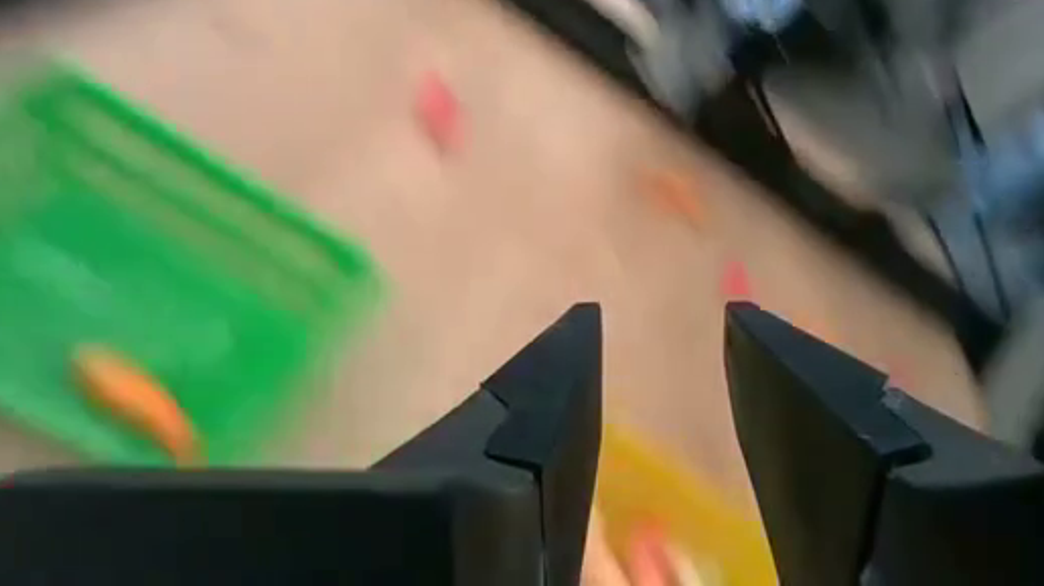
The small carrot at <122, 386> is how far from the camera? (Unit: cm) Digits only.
24.8
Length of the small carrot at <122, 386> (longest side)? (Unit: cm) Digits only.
5.8
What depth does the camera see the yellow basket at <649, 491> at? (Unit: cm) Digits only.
31.0
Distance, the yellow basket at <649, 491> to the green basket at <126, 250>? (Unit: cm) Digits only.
25.6
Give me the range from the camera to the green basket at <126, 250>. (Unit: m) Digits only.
0.278
